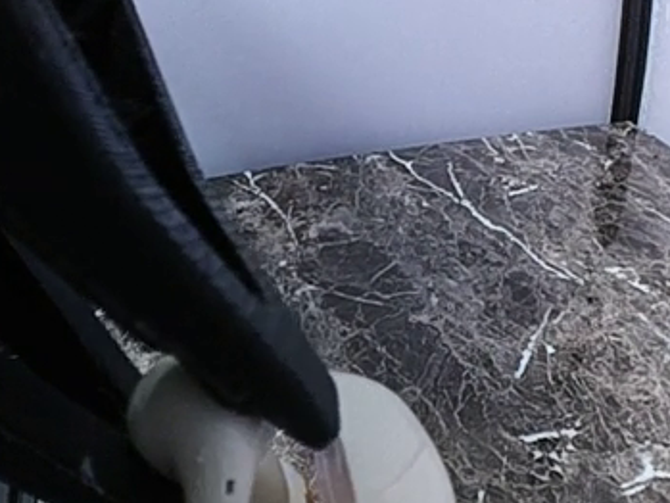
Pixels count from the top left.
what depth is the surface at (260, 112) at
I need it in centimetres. The surface at (260, 112) sits about 71.5 centimetres away.
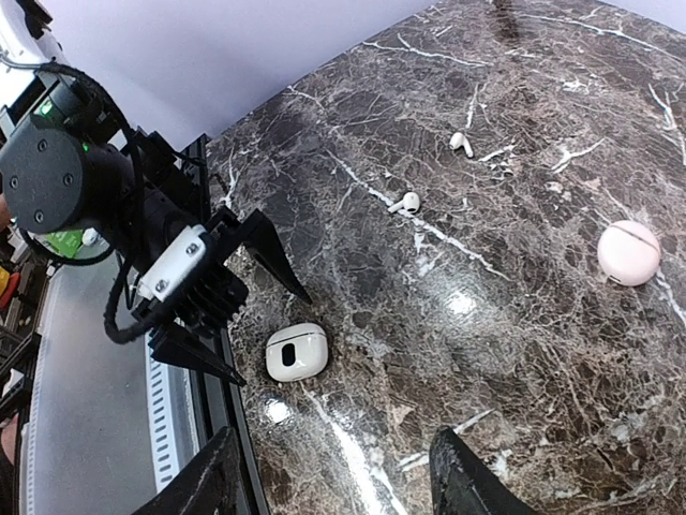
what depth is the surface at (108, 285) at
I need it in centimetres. The surface at (108, 285) sits about 53.1 centimetres away.
